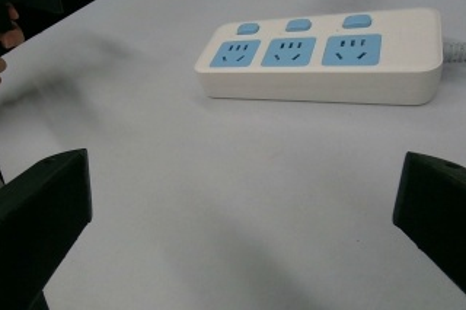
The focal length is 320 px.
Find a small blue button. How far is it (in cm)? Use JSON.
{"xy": [360, 21], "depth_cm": 21.5}
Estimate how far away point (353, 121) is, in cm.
20.1
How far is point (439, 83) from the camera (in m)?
0.20
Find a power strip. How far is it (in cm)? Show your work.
Pixel: (360, 58)
Edges: (195, 71), (441, 54)
Size in pixels = √((441 − 195)² + (71 − 54)²) = 247 px
True size ≈ 15.8 cm
Depth = focal length × true size ÷ size in pixels = 320 × 15.8 ÷ 247 = 20.5 cm
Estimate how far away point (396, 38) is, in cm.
19.7
